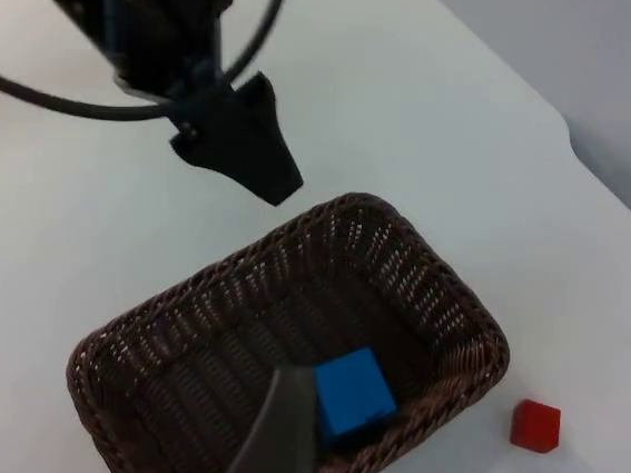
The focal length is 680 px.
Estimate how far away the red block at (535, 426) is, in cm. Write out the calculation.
Real span ~ 3.8 cm
Opposite edges: (533, 450), (538, 403)
Span in pixels = sqrt((538 - 533)**2 + (450 - 403)**2) = 47 px
Distance = focal length * real span / span in pixels = 680 * 3.8 / 47 = 55.0 cm
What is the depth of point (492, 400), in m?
0.565
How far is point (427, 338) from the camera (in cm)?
57.1
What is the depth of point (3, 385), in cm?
53.5
